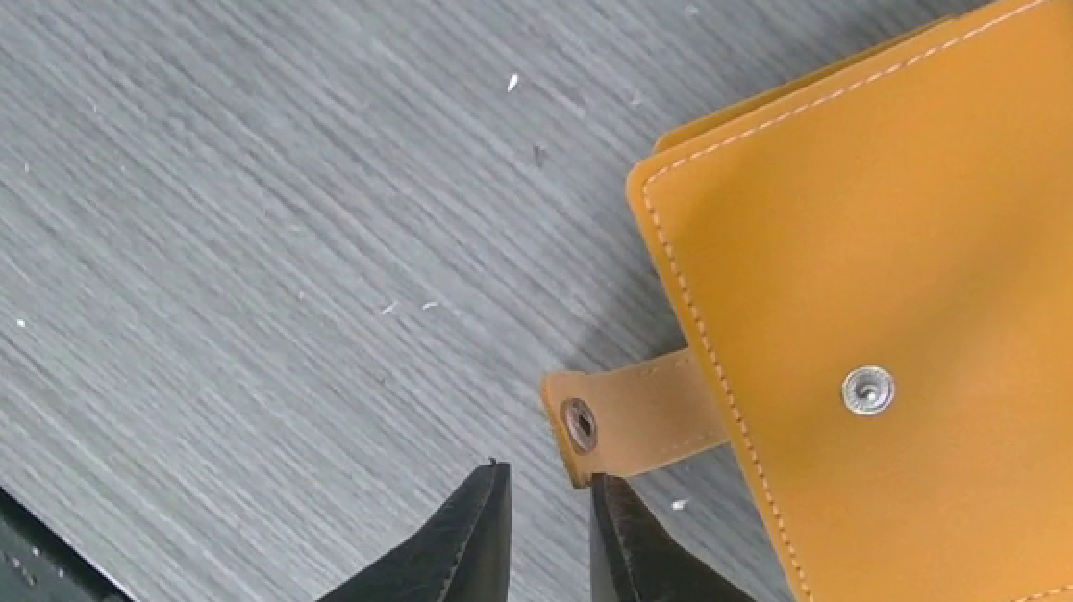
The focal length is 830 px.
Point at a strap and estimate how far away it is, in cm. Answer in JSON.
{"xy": [635, 418], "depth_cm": 16.4}
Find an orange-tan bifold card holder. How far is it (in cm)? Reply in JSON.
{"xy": [929, 374], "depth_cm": 13.8}
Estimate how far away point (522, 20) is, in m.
0.161
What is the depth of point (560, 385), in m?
0.157
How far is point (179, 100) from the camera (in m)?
0.182
